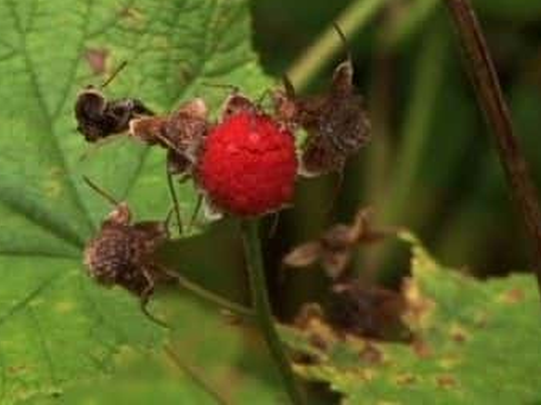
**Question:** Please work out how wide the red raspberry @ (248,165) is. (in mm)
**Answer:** roughly 16mm

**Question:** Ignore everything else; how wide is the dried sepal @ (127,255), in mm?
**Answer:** roughly 13mm

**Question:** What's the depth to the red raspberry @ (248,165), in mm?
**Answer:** roughly 459mm

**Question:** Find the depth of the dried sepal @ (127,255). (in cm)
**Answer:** roughly 48cm

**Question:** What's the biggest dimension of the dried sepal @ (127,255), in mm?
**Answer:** roughly 19mm

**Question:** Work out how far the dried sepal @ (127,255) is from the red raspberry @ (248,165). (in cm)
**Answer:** roughly 3cm

